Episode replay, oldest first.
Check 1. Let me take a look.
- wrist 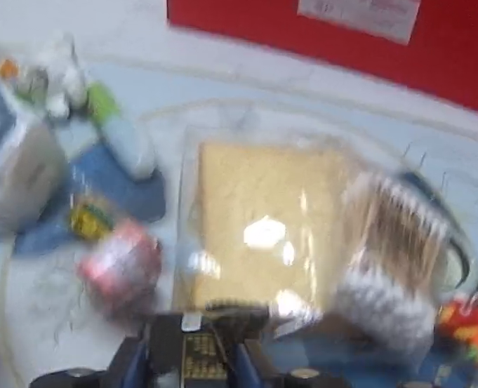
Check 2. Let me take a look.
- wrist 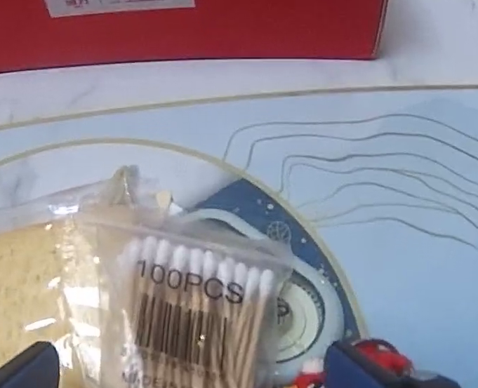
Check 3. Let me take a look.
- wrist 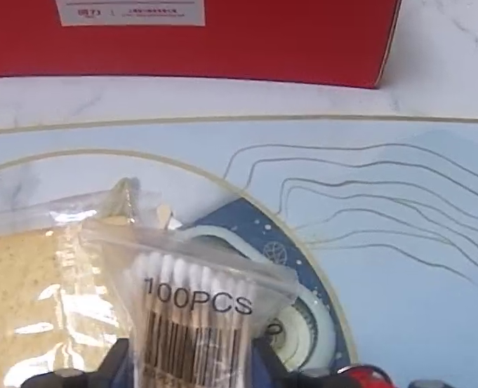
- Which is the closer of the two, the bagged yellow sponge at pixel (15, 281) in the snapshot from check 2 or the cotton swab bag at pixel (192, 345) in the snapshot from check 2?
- The cotton swab bag
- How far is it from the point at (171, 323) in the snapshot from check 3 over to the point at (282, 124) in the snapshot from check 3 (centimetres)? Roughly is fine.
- Roughly 16 cm
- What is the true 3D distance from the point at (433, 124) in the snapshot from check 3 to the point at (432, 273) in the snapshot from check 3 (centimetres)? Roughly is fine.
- Roughly 10 cm
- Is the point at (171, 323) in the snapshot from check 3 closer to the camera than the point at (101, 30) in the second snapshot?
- Yes
